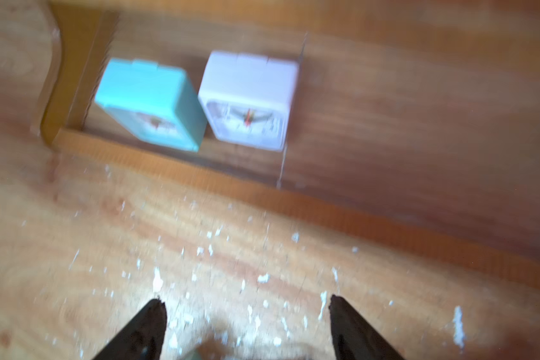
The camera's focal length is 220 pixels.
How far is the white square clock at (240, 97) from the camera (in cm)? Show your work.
Real size ≈ 5.8 cm
Edges: (200, 89), (290, 107)
Size in the image = √((290 - 200)² + (107 - 89)²) = 92 px
Distance = focal length · real size / size in the image = 220 · 5.8 / 92 = 13.9 cm
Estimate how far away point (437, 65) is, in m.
0.196
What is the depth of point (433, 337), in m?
0.172
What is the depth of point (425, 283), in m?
0.177
